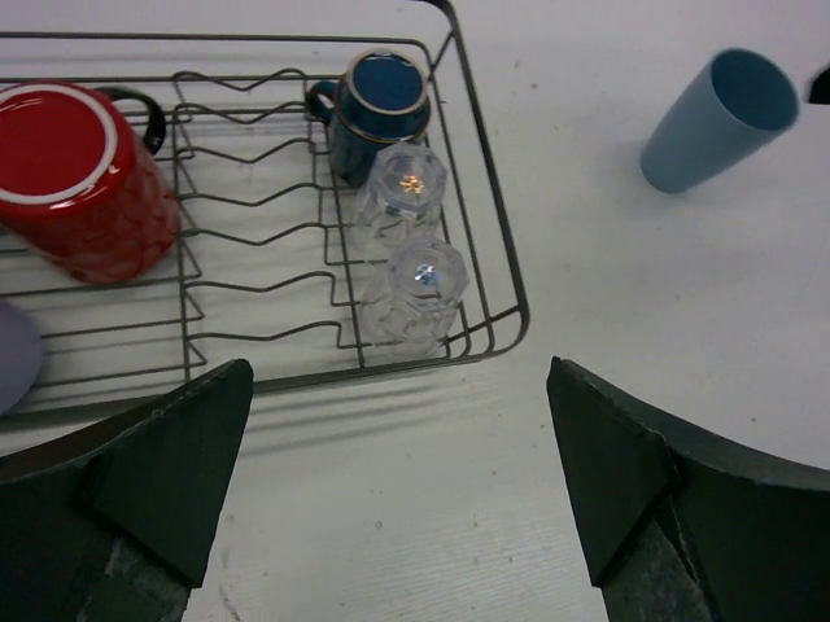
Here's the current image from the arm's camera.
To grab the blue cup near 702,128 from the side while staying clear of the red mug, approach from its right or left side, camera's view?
Right.

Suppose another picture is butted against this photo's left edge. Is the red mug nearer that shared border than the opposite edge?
Yes.

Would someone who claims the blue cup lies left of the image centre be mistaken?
Yes.

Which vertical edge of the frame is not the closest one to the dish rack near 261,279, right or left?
Right.

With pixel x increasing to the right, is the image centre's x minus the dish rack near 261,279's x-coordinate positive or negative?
Positive.

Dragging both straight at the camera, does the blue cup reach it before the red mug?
No.

